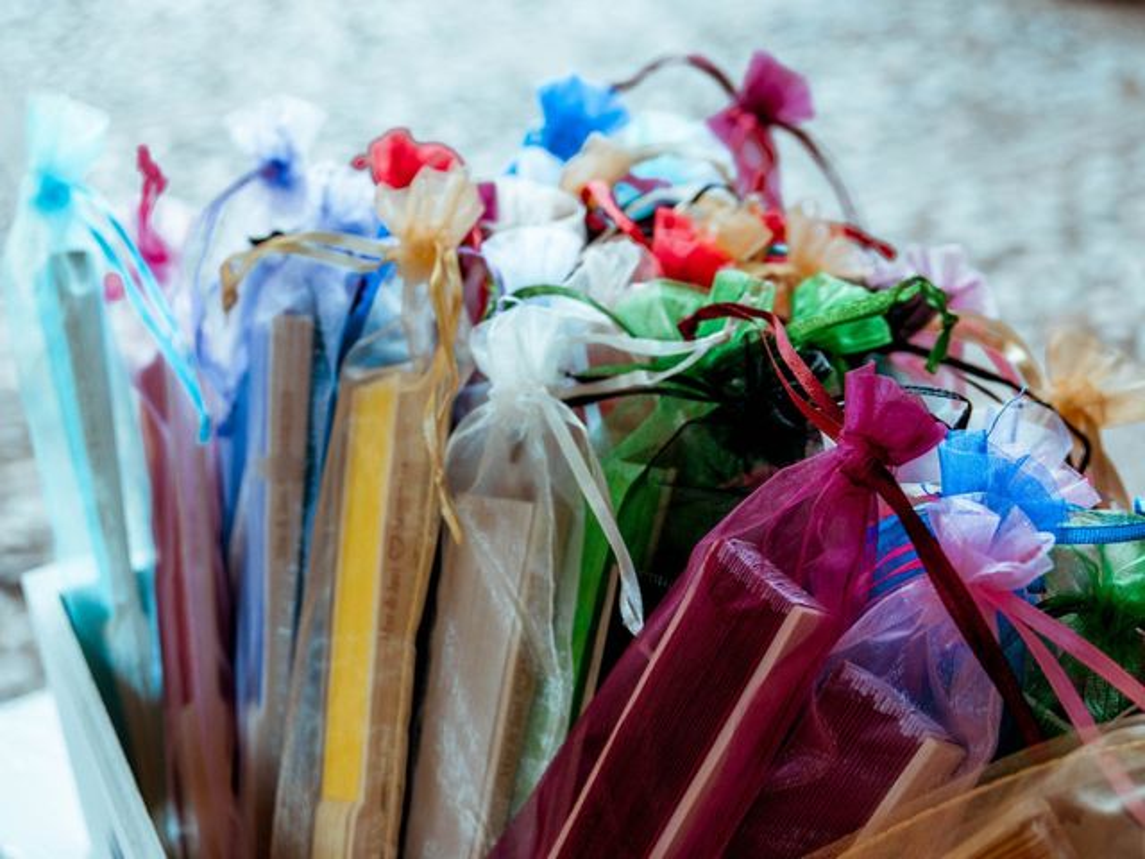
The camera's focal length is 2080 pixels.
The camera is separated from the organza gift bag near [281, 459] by 60.2 cm.
